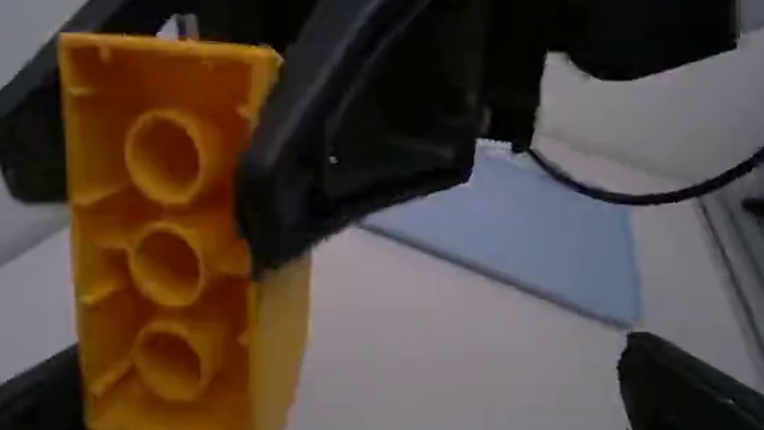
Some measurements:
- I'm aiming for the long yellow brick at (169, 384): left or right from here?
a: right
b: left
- b
